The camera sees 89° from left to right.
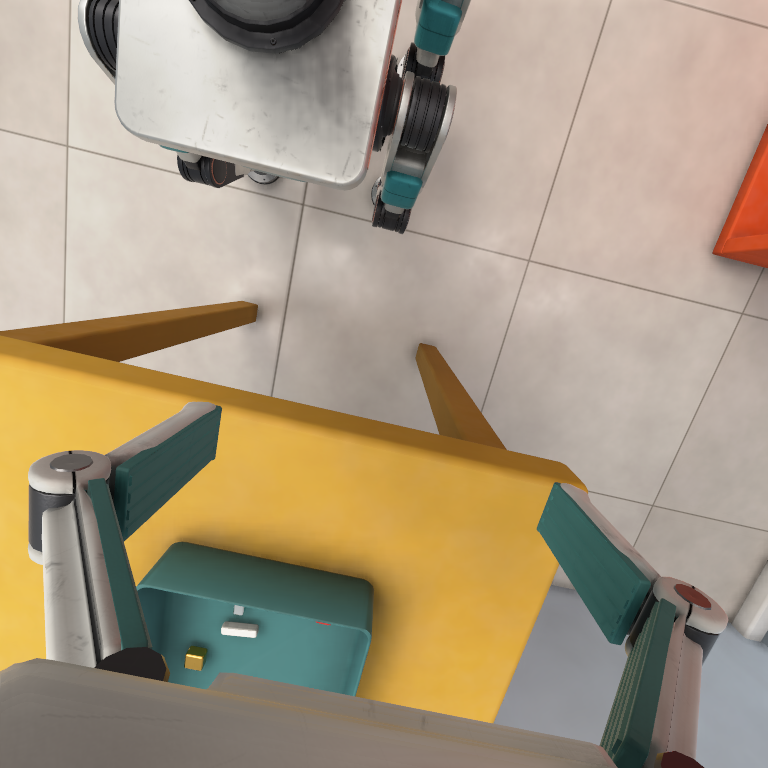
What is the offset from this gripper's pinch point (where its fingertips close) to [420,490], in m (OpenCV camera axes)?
(0.028, 0.046, 0.132)

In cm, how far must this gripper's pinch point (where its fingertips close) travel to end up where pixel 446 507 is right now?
15.5

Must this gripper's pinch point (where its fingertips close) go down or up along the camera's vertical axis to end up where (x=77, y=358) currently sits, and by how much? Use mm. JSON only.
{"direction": "up", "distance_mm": 57}

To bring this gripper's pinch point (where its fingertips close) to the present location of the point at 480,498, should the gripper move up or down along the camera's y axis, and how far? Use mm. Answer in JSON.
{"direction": "down", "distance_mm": 52}

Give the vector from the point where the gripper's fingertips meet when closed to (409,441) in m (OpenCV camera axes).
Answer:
(0.020, 0.008, 0.135)

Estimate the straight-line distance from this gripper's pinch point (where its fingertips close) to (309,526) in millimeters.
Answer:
172

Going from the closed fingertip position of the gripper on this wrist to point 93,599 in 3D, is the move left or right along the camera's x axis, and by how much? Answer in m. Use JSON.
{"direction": "left", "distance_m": 0.052}

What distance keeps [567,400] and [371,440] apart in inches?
38.41

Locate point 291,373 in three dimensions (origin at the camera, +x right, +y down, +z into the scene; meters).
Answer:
(-0.264, -0.030, 1.103)

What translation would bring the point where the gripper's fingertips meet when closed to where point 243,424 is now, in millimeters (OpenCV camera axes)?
(-105, -7, 120)

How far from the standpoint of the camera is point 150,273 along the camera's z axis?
40.92 inches

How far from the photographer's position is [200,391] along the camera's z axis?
303mm

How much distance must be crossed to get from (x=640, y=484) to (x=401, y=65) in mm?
1302

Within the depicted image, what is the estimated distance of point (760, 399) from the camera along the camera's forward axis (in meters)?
1.099

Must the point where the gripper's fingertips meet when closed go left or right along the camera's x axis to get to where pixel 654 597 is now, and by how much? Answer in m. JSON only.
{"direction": "right", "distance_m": 0.078}

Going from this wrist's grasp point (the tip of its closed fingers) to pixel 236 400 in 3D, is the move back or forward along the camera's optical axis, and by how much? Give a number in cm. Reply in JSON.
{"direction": "forward", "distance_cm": 13.4}

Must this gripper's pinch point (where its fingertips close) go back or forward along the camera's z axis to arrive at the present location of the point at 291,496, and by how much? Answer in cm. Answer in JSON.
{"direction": "forward", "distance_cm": 13.5}

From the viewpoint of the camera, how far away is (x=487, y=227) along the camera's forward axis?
99.6 centimetres

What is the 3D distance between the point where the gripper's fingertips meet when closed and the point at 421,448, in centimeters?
13.3
